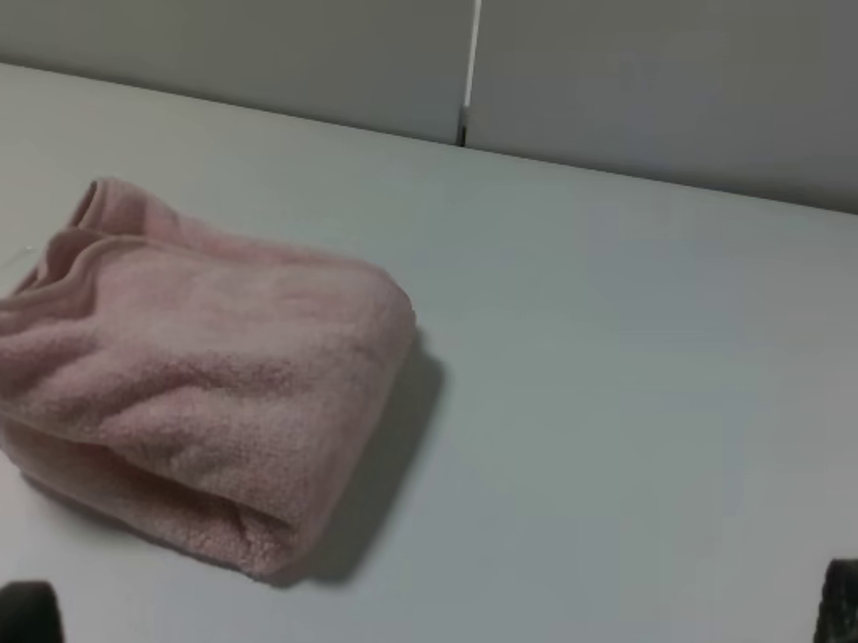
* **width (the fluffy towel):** 17 cm
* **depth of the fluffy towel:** 42 cm
